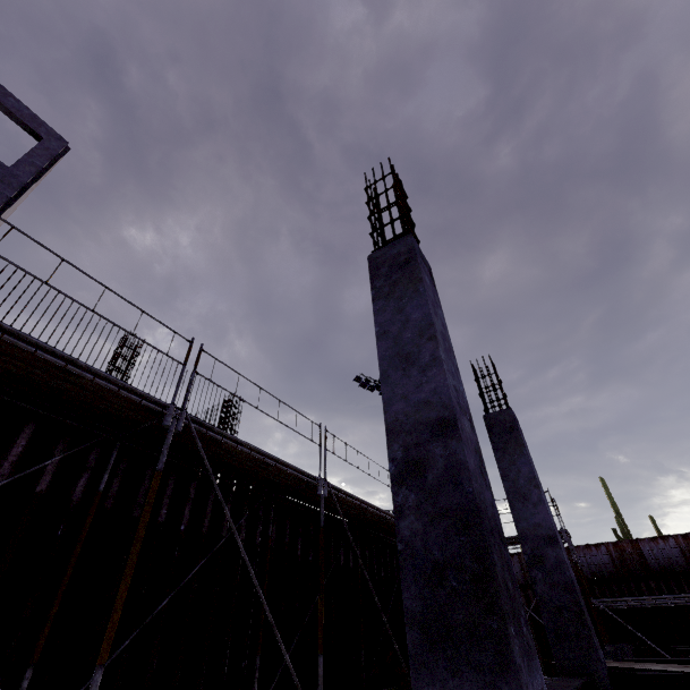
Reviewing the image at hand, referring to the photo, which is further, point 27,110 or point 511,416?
point 27,110

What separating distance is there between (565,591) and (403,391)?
16.9ft

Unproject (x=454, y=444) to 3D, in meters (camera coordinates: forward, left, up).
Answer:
(2.68, -0.81, -0.73)

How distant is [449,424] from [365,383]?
19.3m

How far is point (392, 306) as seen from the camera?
3.83 metres

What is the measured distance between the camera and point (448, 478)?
2569 mm

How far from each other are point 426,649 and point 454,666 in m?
0.17

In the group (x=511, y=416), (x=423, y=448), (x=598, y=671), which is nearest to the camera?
(x=423, y=448)

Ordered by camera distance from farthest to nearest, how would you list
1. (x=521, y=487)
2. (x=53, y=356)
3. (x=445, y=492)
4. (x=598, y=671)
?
1. (x=521, y=487)
2. (x=598, y=671)
3. (x=53, y=356)
4. (x=445, y=492)

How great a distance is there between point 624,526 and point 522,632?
44.1 meters

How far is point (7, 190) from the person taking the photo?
11000 millimetres

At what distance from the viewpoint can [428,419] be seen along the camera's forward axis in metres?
2.90

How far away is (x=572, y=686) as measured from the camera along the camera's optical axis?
3.78 metres

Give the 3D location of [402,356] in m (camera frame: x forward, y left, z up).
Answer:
(3.39, -0.54, -0.11)

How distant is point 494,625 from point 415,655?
0.51 metres

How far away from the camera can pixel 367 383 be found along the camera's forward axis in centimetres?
2299

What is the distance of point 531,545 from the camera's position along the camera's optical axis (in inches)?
244

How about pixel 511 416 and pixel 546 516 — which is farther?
pixel 511 416

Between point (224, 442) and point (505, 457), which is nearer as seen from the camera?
point (224, 442)

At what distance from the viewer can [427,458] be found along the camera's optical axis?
8.96 ft

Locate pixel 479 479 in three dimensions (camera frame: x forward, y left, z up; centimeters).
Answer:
(269, -99, -100)

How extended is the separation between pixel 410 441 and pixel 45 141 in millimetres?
16899

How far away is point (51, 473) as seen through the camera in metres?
5.30
